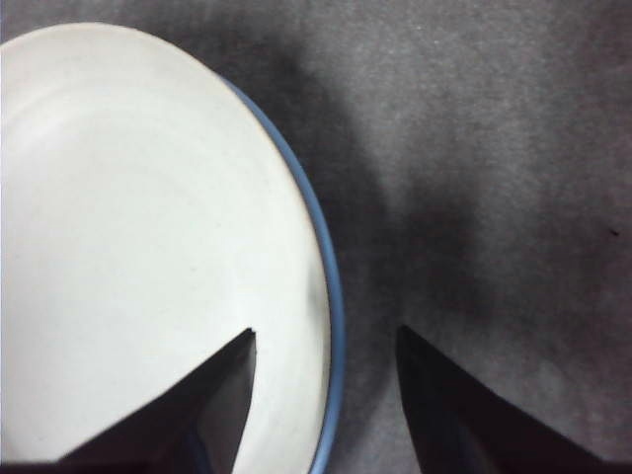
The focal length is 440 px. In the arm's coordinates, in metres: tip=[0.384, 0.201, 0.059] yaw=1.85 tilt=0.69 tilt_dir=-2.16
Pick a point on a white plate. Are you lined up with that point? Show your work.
White plate: pixel (159, 236)
Going straight down, the gripper lands at: (327, 342)
Gap right in the picture ~ -0.076 m
Gap up in the picture ~ 0.034 m
Picture right, in the arm's axes = (cos(yaw), sin(yaw)) = (cos(1.85), sin(1.85)) = (-0.276, 0.961)
Picture up, in the arm's axes = (-sin(yaw), cos(yaw)) = (-0.961, -0.276)
Move = gap right * picture right + gap up * picture up = -0.076 * (-0.276, 0.961) + 0.034 * (-0.961, -0.276) = (-0.012, -0.082) m
Target = tip + move = (0.384, 0.201) + (-0.012, -0.082) = (0.372, 0.119) m
Distance to move = sqrt((-0.012)**2 + (-0.082)**2) = 0.083 m
Lined up (within 0.02 m)? 0.083 >= 0.02, so no
